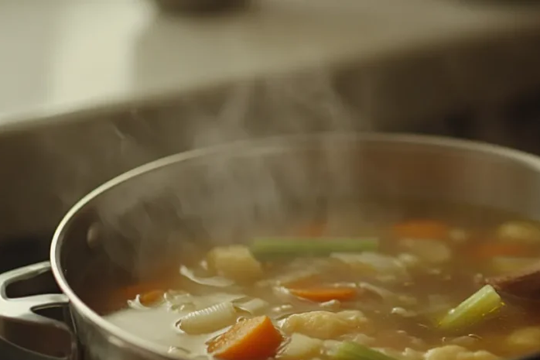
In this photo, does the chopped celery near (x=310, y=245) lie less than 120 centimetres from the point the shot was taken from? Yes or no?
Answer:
Yes
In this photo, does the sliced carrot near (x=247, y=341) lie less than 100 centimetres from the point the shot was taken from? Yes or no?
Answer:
Yes
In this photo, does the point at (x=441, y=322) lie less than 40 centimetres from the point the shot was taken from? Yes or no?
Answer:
No
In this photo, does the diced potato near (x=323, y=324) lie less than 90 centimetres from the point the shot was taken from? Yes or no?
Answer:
Yes
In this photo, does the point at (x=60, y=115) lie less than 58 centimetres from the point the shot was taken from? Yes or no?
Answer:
No
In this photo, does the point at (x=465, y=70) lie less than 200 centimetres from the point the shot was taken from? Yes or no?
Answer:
Yes
